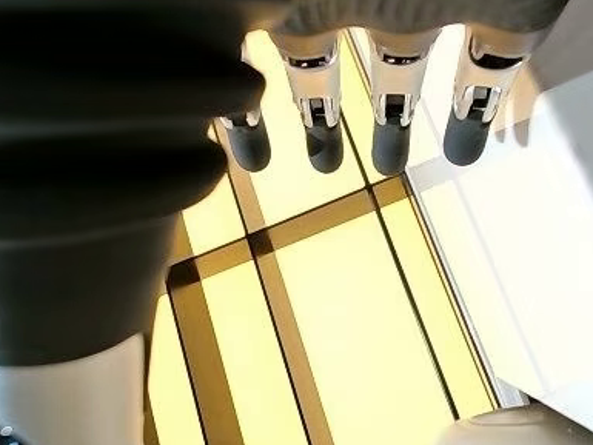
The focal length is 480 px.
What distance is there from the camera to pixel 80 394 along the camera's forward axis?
0.061 meters

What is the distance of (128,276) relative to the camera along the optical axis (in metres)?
0.059

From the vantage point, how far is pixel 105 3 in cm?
5.0

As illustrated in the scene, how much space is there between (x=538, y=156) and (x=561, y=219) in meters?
0.019

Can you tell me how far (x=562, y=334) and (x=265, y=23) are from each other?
0.581 ft

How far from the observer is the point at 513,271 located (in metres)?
0.232

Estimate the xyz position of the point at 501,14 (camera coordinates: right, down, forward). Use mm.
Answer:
(35, -34, 86)

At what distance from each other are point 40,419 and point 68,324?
1.4 cm

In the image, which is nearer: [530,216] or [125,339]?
[125,339]

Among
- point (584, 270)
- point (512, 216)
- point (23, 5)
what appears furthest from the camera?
point (512, 216)

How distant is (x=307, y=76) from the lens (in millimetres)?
139

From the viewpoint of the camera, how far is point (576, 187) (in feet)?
0.395

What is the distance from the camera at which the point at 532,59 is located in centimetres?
12.6

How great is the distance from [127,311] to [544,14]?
8.1 cm

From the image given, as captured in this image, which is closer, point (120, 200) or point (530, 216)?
point (120, 200)

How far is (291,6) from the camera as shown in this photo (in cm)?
7.1

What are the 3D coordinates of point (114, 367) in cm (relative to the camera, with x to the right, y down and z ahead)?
(-2.3, 1.9, 6.2)

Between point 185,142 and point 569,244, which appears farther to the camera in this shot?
point 569,244

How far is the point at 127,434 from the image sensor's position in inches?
2.64

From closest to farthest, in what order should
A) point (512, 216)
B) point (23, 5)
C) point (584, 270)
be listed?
1. point (23, 5)
2. point (584, 270)
3. point (512, 216)

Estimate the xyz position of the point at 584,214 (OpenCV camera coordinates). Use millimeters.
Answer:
(73, -2, 122)

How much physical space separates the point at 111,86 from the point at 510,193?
0.163 metres

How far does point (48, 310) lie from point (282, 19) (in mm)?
51
